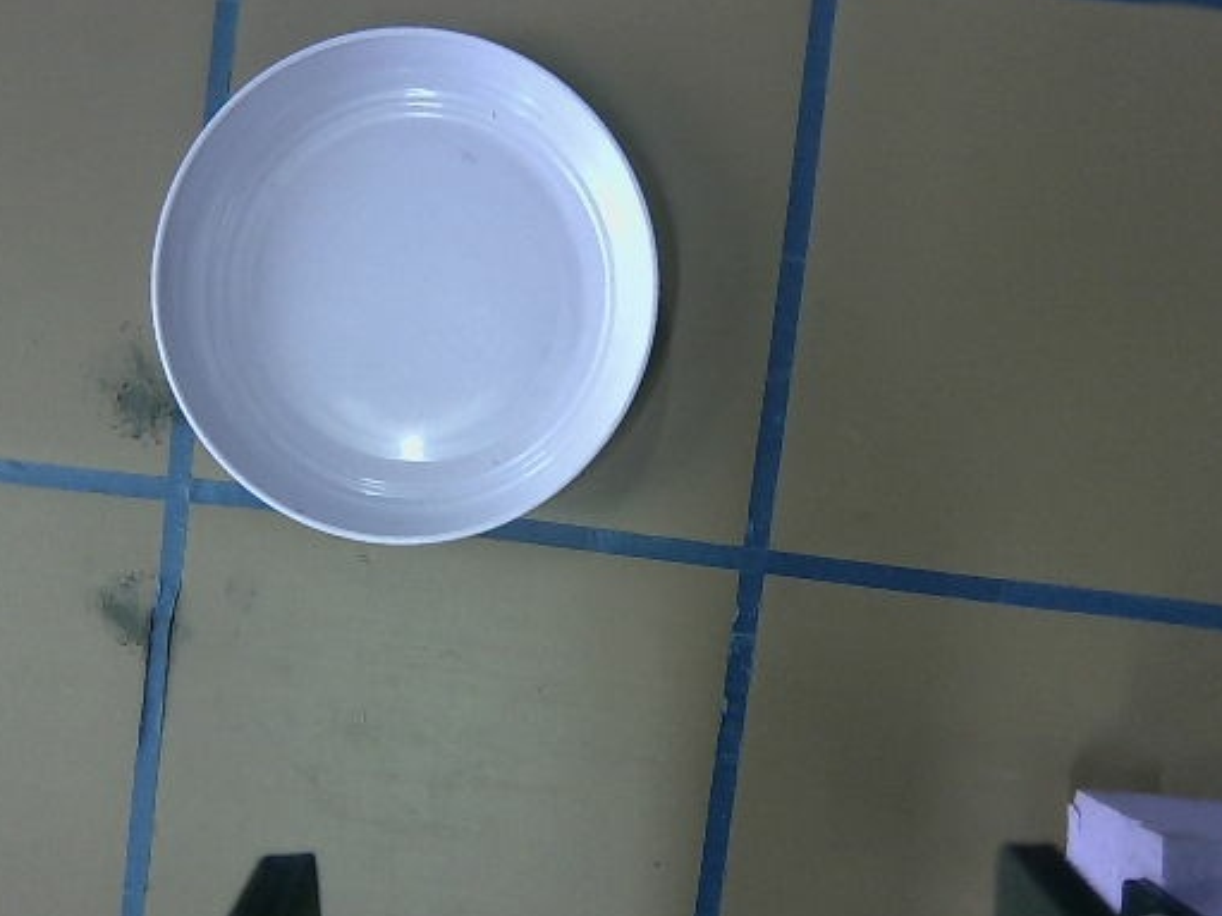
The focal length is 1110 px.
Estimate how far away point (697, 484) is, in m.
0.445
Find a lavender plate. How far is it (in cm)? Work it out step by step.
Location: (407, 281)
Opposite edges: (405, 27), (405, 544)
Size in pixels = 544 - 27 = 517 px
Real size ≈ 19.7 cm
Depth = focal length · real size / size in pixels = 1110 · 19.7 / 517 = 42.3 cm
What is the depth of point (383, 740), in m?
0.459
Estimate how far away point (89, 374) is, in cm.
46.3
